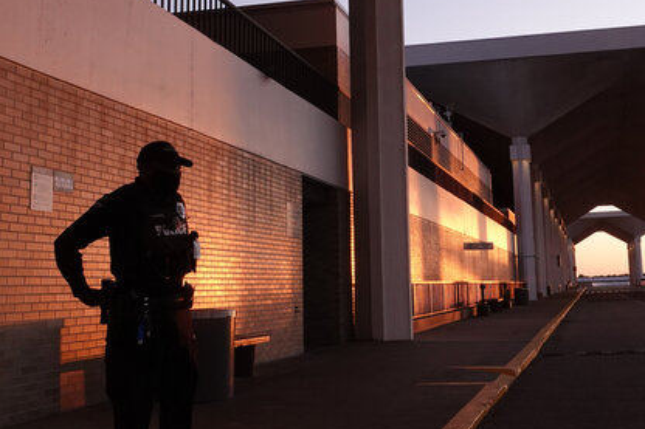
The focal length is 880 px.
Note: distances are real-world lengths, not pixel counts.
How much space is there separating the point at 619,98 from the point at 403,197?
3728cm

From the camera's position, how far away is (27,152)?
322 inches

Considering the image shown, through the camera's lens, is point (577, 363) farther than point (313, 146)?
No

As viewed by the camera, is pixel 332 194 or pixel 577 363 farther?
pixel 332 194

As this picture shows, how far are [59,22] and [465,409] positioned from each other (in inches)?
207

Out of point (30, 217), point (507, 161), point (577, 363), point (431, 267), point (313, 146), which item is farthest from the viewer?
point (507, 161)

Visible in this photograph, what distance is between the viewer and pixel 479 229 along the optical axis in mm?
39277

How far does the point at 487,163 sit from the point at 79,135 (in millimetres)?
57321

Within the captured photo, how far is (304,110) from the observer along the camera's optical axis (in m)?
16.3

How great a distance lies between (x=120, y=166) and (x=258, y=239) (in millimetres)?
4495

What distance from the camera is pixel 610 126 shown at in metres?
58.4

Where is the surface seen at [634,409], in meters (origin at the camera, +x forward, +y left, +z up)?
(7.60, -2.73, -1.72)

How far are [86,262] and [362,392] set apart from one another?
3017mm

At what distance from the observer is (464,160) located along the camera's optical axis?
1610 inches

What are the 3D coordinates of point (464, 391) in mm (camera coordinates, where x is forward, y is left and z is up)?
(8864, -1423, -1763)

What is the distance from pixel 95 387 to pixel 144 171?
501cm

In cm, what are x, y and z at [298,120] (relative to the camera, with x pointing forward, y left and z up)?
(1597, 42, 170)

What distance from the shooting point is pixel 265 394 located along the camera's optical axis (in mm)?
9462

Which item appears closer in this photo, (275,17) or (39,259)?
(39,259)

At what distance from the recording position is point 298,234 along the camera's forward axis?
1619 centimetres

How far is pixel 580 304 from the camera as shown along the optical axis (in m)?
43.0

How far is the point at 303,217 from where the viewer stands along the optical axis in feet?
57.6

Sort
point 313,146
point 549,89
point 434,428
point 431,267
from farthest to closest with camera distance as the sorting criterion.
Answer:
point 549,89 → point 431,267 → point 313,146 → point 434,428
